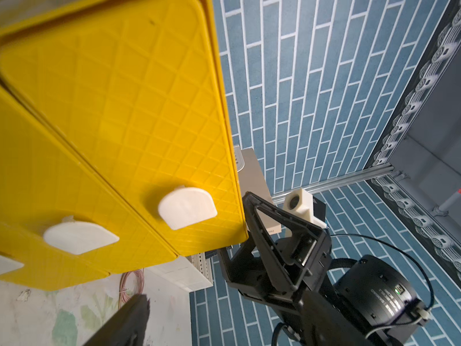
The lateral move that lines the hand up with the yellow drawer at pixel <22, 182> is 101 mm left.
The along-axis distance from the fingertips to the yellow drawer at pixel <22, 182> works out to 25 mm.
The gripper, to aim squarely at the yellow drawer at pixel <22, 182>, must move in the image up.
